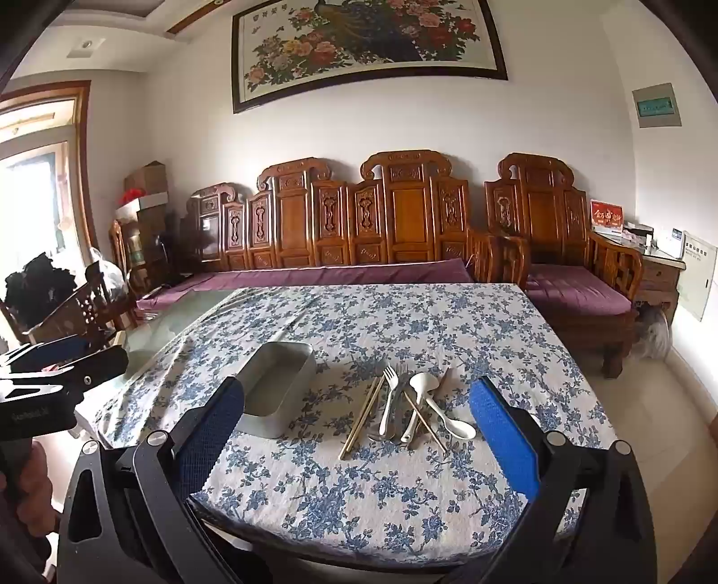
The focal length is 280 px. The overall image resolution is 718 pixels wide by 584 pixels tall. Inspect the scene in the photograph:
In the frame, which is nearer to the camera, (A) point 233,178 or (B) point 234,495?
(B) point 234,495

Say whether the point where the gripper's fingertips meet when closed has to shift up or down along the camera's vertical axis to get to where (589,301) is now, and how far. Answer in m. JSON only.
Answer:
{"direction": "up", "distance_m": 0.044}

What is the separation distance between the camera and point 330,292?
938 millimetres

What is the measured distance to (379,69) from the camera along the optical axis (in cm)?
120.5

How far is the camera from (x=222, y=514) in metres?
0.27

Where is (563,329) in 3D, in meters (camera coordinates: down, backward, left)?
(0.104, -0.878, -0.822)

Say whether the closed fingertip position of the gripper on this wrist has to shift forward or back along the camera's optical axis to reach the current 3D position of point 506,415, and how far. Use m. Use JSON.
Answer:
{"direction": "back", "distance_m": 0.050}

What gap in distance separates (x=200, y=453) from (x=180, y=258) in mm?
2338

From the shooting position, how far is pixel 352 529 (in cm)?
24.9

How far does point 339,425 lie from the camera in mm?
418

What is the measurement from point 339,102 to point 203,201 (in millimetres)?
1219

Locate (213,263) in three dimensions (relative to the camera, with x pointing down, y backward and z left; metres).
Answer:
(-0.291, -1.837, 1.061)

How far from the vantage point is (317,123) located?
4.737 ft

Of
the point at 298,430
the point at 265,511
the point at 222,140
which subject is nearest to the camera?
the point at 265,511

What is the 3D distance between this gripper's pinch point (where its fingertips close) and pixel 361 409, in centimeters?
34.7

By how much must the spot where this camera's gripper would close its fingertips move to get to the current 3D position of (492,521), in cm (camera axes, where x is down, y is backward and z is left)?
(22.7, -9.7, -16.2)

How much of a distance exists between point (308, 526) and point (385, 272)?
123.6 cm

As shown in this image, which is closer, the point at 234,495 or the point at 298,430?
the point at 234,495

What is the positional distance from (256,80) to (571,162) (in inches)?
83.51

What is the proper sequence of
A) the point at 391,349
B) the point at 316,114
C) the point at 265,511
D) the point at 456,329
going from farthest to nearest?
the point at 316,114
the point at 456,329
the point at 391,349
the point at 265,511

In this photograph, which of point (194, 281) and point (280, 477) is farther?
point (194, 281)

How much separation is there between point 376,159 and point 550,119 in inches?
45.46

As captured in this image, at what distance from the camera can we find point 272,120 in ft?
4.84

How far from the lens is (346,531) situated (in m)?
0.25

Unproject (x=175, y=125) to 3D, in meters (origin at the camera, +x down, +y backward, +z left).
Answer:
(-1.484, -1.568, 1.515)

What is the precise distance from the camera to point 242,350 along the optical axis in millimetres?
645

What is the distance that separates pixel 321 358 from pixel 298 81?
172.6 cm
